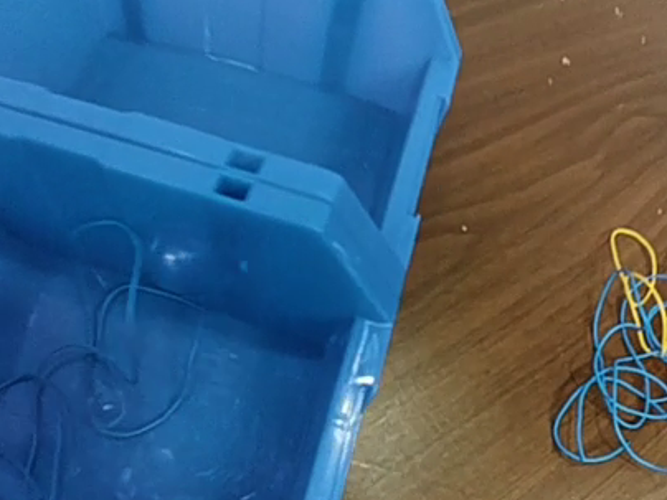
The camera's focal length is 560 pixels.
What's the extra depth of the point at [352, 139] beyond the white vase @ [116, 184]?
I can't tell, because I don't see any white vase.
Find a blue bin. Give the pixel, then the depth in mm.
[359, 363], 210 millimetres
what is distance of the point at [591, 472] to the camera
around 253 millimetres
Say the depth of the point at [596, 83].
around 375 millimetres
